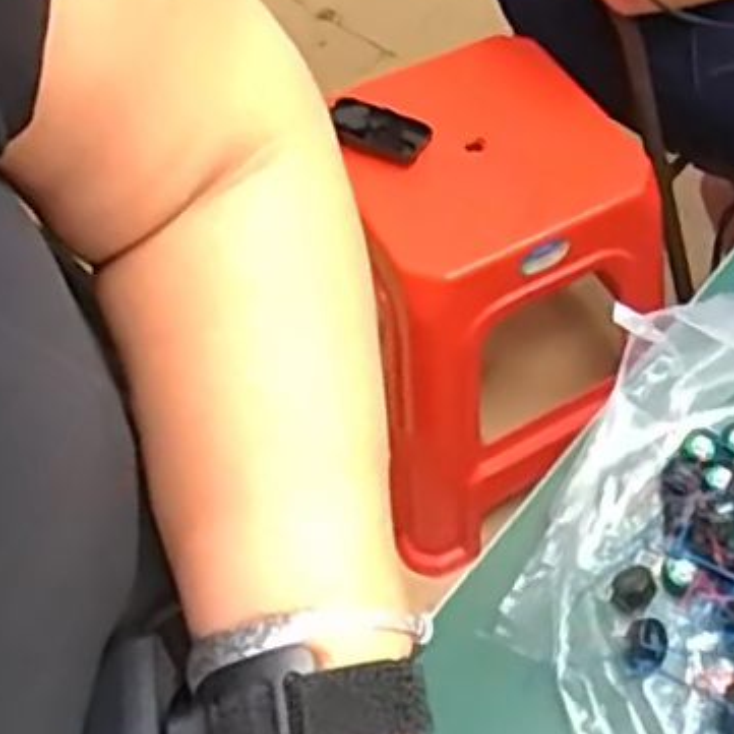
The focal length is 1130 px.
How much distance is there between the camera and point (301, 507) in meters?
0.305

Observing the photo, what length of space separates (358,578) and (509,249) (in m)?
0.798

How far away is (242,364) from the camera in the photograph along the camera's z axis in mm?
309

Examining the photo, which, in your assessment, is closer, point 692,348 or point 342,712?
point 342,712

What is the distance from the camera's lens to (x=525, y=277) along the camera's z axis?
3.575 feet

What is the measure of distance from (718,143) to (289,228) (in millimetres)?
1008

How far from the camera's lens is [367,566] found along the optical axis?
0.308m

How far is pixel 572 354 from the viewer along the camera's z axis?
5.155 feet

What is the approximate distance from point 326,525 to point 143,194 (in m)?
0.098

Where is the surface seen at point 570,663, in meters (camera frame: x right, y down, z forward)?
(0.100, 0.142, 0.554)

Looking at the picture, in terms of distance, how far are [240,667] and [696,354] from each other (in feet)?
1.181

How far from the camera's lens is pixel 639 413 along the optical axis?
609 millimetres

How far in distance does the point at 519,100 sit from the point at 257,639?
0.983 metres

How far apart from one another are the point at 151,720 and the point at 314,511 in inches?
2.81

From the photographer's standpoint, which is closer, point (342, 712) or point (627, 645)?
point (342, 712)

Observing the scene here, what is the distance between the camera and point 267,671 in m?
0.294

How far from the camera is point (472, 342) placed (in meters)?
1.096

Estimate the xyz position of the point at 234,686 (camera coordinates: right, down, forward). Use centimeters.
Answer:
(-3.1, 7.7, 29.6)

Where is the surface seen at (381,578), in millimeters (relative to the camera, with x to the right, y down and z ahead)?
(5, 55, 310)

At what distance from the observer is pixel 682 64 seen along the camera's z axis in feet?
3.907
